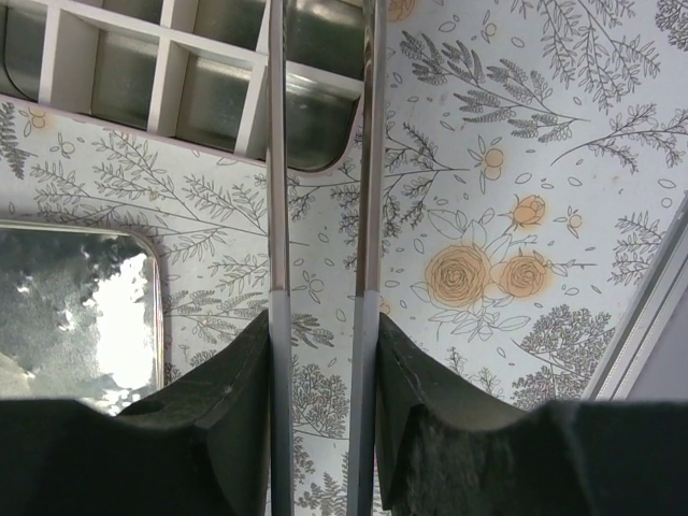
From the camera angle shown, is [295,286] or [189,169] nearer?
[189,169]

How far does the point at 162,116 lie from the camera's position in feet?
0.681

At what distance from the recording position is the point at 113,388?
28.0 cm

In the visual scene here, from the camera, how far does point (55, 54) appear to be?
19.2cm

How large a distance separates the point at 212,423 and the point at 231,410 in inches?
0.48

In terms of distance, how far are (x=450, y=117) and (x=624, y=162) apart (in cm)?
10.6

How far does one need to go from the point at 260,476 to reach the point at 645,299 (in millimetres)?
281

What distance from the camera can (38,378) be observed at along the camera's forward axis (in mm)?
275

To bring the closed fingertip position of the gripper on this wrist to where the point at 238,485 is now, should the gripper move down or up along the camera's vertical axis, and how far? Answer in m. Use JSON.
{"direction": "down", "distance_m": 0.022}

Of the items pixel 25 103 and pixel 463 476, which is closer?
pixel 463 476

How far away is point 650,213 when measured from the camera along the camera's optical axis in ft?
0.928

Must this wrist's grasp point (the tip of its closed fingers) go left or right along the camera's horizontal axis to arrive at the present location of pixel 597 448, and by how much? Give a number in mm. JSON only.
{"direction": "right", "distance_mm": 24}

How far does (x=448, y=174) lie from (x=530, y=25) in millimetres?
88

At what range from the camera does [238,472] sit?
0.278ft

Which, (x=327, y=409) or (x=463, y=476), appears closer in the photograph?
(x=463, y=476)

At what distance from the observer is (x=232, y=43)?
241mm

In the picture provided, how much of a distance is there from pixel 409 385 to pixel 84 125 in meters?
0.241

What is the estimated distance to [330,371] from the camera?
11.51 inches

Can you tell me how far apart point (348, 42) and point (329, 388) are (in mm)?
203

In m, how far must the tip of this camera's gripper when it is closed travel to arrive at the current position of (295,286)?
0.130

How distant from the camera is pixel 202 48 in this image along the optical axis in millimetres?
197

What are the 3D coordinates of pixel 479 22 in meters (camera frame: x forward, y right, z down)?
(0.249, 0.072, -0.125)

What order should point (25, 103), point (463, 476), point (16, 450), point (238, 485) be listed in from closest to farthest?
point (16, 450) → point (463, 476) → point (238, 485) → point (25, 103)

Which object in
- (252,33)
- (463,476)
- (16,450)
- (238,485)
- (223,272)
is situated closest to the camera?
(16,450)

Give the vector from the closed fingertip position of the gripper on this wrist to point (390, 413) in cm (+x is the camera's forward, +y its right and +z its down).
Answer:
(-4.6, 1.7, 1.4)

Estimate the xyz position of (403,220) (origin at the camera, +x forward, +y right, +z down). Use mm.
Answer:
(272, 34, -21)

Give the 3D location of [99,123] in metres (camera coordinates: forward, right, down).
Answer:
(0.200, -0.108, -0.059)
